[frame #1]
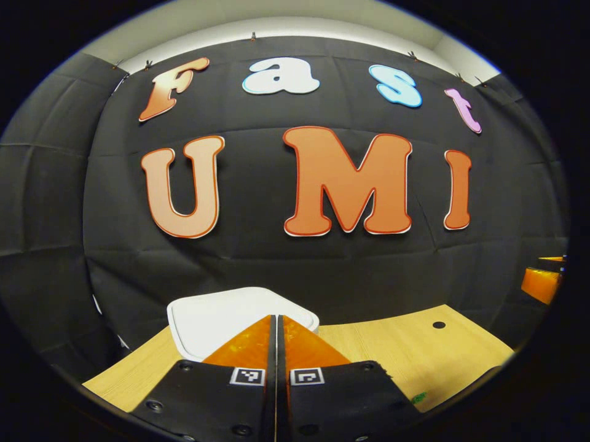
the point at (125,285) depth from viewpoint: 53.6 centimeters
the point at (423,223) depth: 52.1 centimeters
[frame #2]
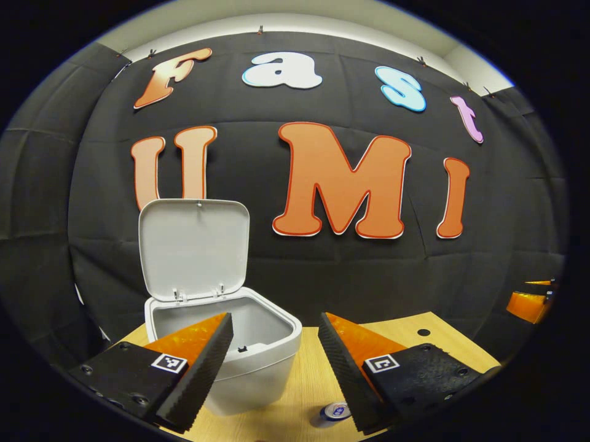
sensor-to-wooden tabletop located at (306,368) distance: 40.2 centimeters
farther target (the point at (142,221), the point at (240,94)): The point at (240,94)
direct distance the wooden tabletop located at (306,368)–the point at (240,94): 91.6 centimeters
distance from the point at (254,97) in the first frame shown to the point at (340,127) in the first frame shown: 28.6 centimeters
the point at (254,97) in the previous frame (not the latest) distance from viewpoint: 48.8 centimeters
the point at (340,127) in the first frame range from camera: 48.9 centimeters
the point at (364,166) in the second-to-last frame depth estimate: 49.1 centimeters
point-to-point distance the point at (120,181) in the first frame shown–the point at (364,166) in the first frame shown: 84.0 centimeters
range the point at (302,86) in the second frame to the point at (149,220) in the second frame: 56.0 centimeters
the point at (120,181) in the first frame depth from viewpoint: 50.5 centimeters
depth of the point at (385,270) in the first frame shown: 54.8 centimeters
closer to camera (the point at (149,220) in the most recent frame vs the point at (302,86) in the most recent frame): The point at (149,220) in the most recent frame
